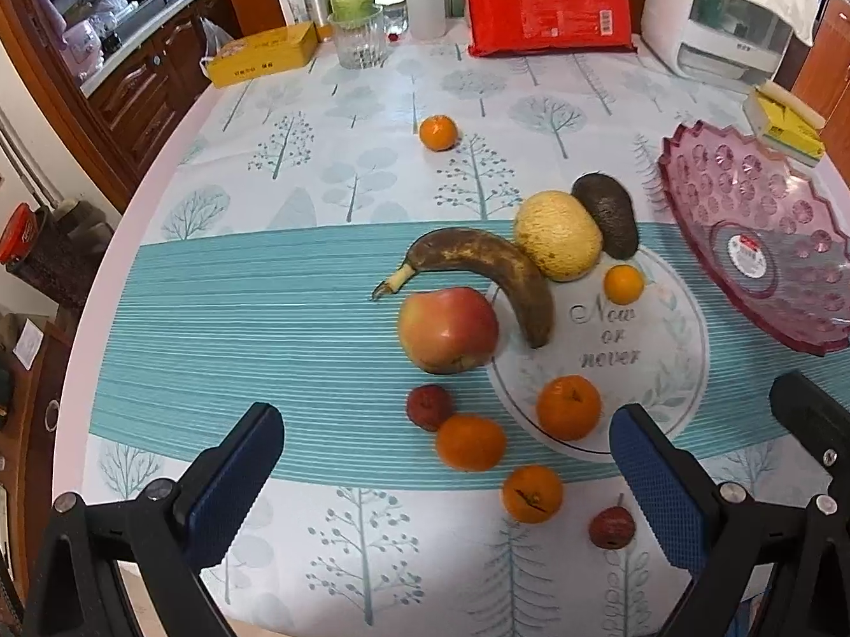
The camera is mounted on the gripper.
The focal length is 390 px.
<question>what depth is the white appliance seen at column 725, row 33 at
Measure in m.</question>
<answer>0.39</answer>
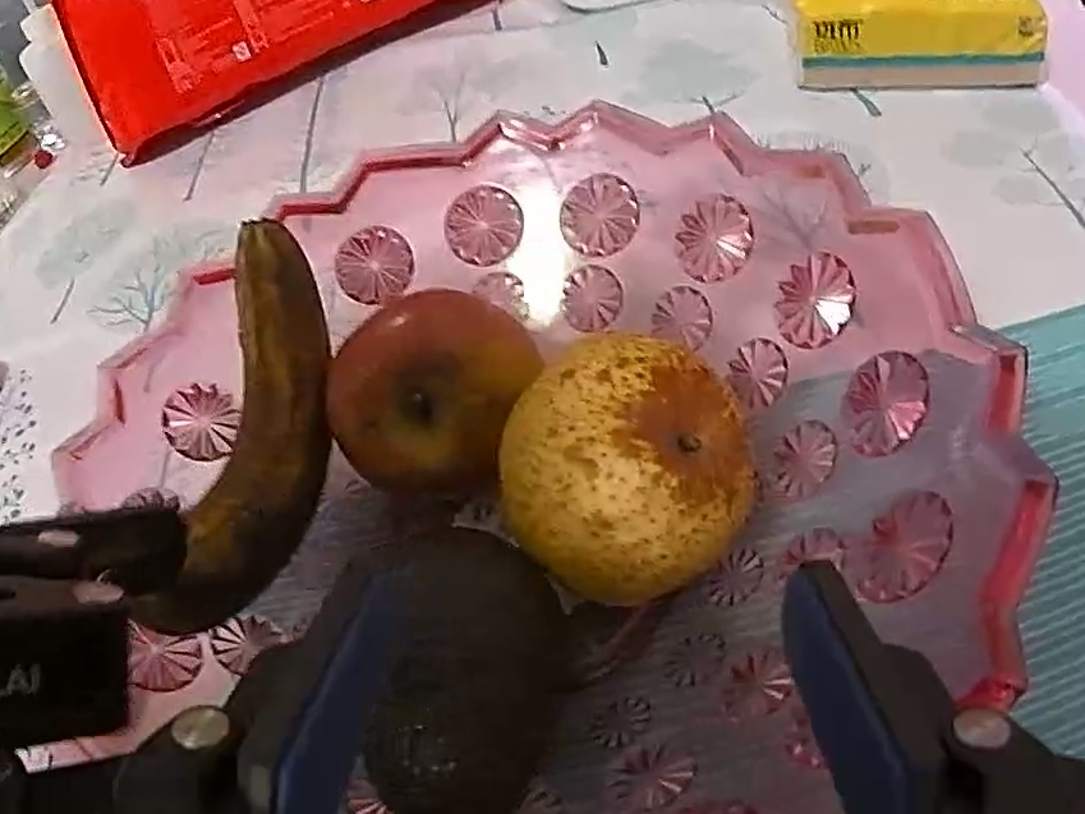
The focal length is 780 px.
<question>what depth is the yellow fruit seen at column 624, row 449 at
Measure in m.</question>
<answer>0.18</answer>
